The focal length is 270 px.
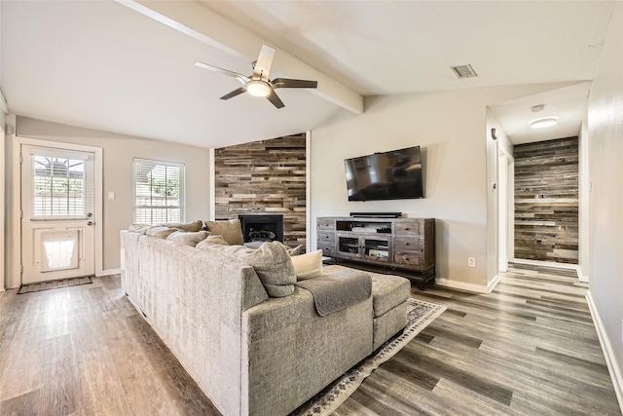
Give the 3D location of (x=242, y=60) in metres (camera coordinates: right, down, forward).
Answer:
(-0.78, -1.66, 3.03)

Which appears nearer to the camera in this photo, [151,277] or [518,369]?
[518,369]

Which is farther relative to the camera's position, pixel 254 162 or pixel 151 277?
pixel 254 162

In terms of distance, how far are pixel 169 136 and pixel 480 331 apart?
542 cm

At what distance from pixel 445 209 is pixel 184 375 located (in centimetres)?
346

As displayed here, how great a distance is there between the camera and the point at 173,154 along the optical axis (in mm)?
5285

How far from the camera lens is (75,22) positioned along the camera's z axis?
2.26 m

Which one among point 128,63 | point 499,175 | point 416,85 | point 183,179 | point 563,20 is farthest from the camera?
point 183,179

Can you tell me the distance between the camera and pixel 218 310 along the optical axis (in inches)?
55.0

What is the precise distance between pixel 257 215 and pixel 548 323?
4580 millimetres

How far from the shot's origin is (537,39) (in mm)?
2270

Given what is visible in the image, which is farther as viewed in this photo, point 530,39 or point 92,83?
point 92,83

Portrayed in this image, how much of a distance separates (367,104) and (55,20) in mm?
3800

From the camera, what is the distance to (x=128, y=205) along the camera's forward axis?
186 inches

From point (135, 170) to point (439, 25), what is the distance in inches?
198

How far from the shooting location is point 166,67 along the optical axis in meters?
2.99

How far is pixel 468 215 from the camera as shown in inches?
137

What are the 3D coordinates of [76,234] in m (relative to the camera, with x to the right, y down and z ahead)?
(-3.70, 0.41, 4.21)

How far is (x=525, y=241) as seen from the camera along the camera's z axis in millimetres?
5312

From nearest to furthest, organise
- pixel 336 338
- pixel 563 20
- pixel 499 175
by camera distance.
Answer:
1. pixel 336 338
2. pixel 563 20
3. pixel 499 175

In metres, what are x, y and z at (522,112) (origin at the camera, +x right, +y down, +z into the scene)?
(2.91, -1.32, 3.69)

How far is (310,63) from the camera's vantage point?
3.27 m

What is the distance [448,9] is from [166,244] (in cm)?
282
